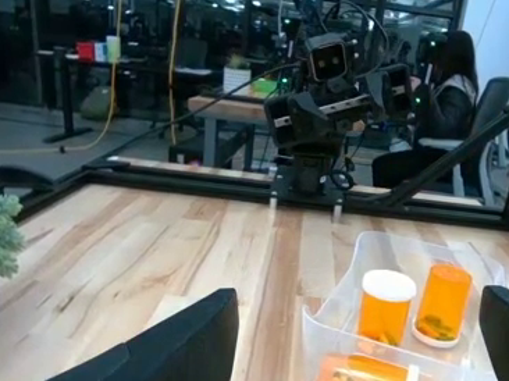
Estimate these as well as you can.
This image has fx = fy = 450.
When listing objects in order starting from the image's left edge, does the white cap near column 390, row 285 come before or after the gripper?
After.
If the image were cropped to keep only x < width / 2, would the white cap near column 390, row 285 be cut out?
Yes.
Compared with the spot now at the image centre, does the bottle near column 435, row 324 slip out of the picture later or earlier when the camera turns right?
Later.
